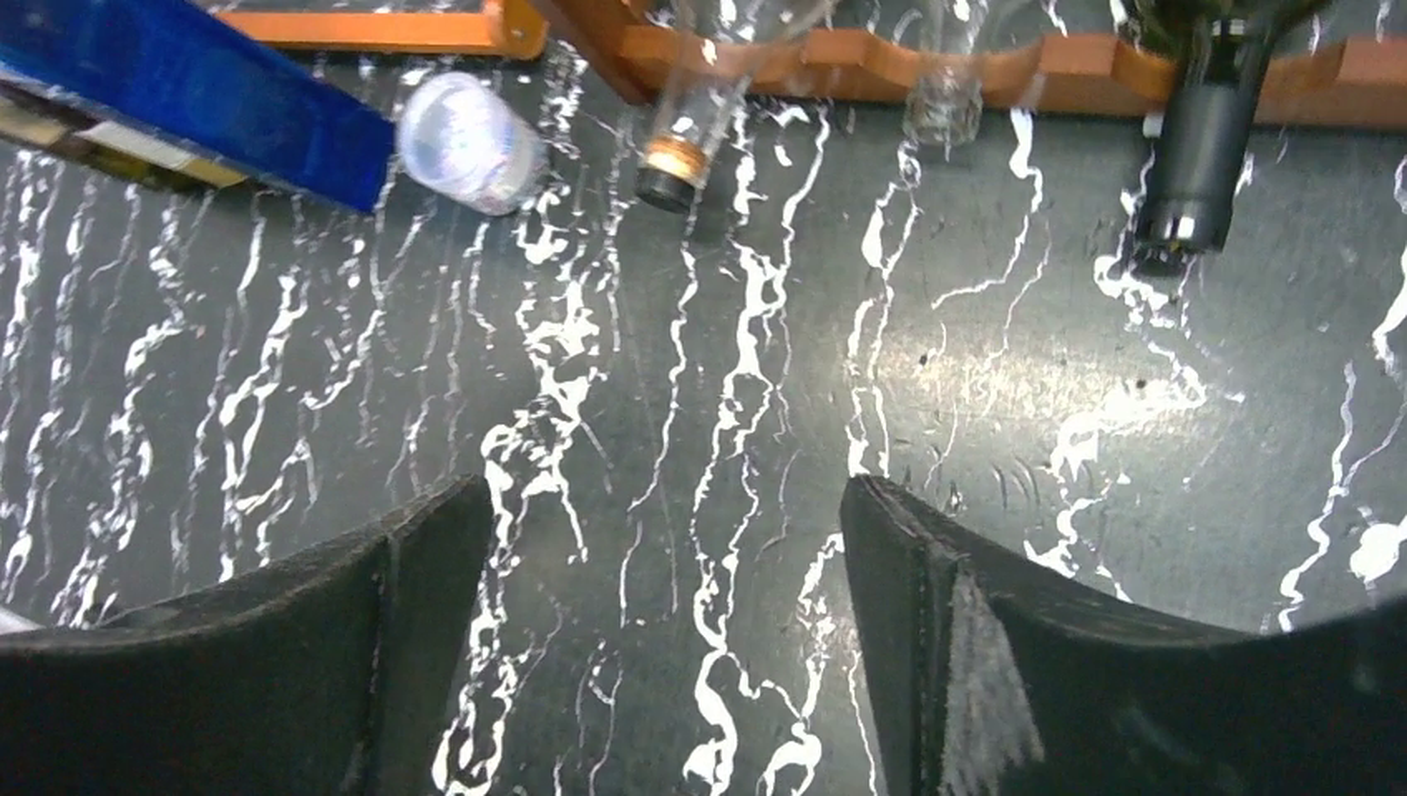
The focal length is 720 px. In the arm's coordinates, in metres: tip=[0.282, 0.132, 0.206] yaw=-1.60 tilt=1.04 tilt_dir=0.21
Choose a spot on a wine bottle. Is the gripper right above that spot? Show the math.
Wine bottle: at (1218, 33)
Going straight down, the gripper lands at: (843, 489)
Error right in the picture ~ 0.148 m
Error up in the picture ~ 0.159 m
Picture right, in the arm's axes = (cos(yaw), sin(yaw)) = (cos(-1.60), sin(-1.60)) = (-0.029, -1.000)
Picture up, in the arm's axes = (-sin(yaw), cos(yaw)) = (1.000, -0.029)
Move = error right * picture right + error up * picture up = 0.148 * (-0.029, -1.000) + 0.159 * (1.000, -0.029) = (0.155, -0.153) m
New position = tip + move = (0.282, 0.132) + (0.155, -0.153) = (0.437, -0.021) m
Length of the move = sqrt(0.155**2 + (-0.153)**2) = 0.218 m
Lined up (within 0.02 m)? 0.218 >= 0.02, so no
